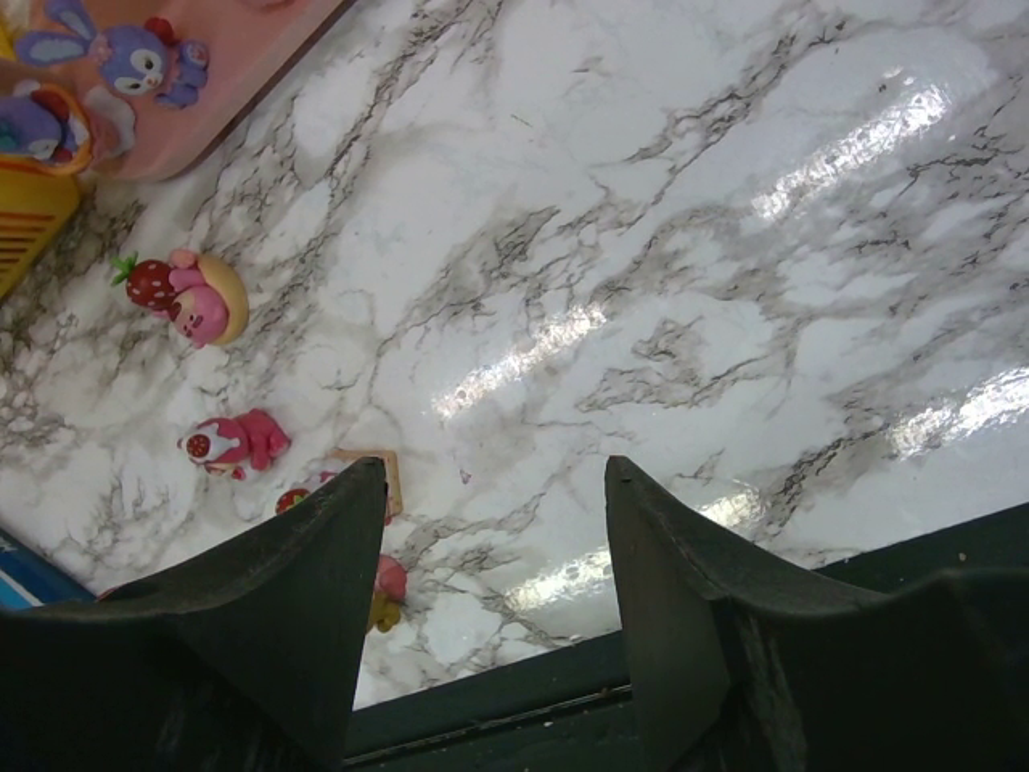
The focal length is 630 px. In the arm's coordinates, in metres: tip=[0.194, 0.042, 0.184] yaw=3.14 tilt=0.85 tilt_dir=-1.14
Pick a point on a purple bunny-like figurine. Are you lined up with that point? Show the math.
Purple bunny-like figurine: pixel (137, 57)
Going straight down, the gripper lands at: (662, 389)
Gap right in the picture ~ -0.252 m
Gap up in the picture ~ 0.172 m
Picture right, in the arm's axes = (cos(yaw), sin(yaw)) = (cos(3.14), sin(3.14)) = (-1.000, 0.002)
Picture up, in the arm's axes = (-sin(yaw), cos(yaw)) = (-0.002, -1.000)
Move = gap right * picture right + gap up * picture up = -0.252 * (-1.000, 0.002) + 0.172 * (-0.002, -1.000) = (0.252, -0.173) m
Goal = tip + move = (0.194, 0.042) + (0.252, -0.173) = (0.446, -0.131) m
Length of the move = sqrt(0.252**2 + (-0.173)**2) = 0.306 m
Lined up (within 0.02 m)? 0.306 >= 0.02, so no
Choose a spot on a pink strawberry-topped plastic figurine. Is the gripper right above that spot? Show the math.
Pink strawberry-topped plastic figurine: pixel (241, 446)
Going straight down, the gripper lands at: (662, 389)
Gap right in the picture ~ -0.244 m
Gap up in the picture ~ -0.039 m
Picture right, in the arm's axes = (cos(yaw), sin(yaw)) = (cos(3.14), sin(3.14)) = (-1.000, 0.002)
Picture up, in the arm's axes = (-sin(yaw), cos(yaw)) = (-0.002, -1.000)
Move = gap right * picture right + gap up * picture up = -0.244 * (-1.000, 0.002) + (-0.039) * (-0.002, -1.000) = (0.244, 0.039) m
Goal = tip + move = (0.194, 0.042) + (0.244, 0.039) = (0.438, 0.081) m
Length of the move = sqrt(0.244**2 + 0.039**2) = 0.247 m
Lined up (within 0.02 m)? 0.247 >= 0.02, so no
